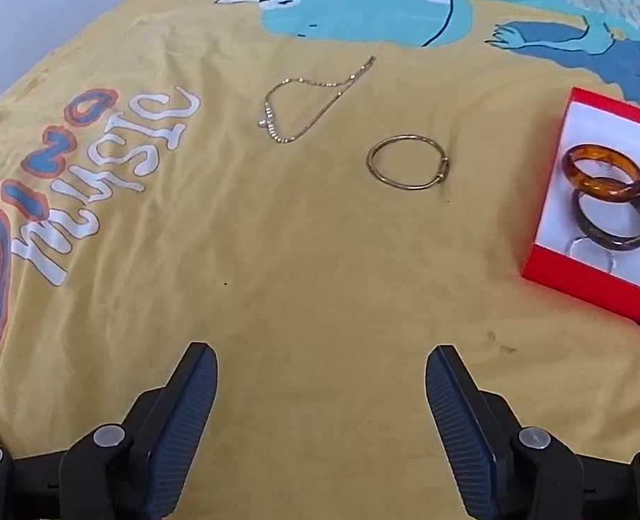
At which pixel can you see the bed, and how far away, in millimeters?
(311, 295), 291 millimeters

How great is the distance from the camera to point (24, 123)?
543 mm

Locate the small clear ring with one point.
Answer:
(592,246)

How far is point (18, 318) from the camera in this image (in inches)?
11.80

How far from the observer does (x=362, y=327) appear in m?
0.270

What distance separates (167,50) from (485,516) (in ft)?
2.187

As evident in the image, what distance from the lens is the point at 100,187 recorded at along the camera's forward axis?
0.389m

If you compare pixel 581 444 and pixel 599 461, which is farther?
pixel 581 444

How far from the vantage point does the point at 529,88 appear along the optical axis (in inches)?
15.25

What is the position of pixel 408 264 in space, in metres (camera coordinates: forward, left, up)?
(0.295, -0.061, -0.004)

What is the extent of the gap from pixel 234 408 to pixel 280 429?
0.108 ft

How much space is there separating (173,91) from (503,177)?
39.1cm

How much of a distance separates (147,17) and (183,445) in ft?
2.837

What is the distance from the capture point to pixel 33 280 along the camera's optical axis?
1.058 feet

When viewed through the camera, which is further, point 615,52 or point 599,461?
point 615,52

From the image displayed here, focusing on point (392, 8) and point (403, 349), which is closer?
point (403, 349)

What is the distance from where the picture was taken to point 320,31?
0.524 metres

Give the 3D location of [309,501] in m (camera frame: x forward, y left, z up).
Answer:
(0.210, 0.006, -0.132)

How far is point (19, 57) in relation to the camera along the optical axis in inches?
47.35
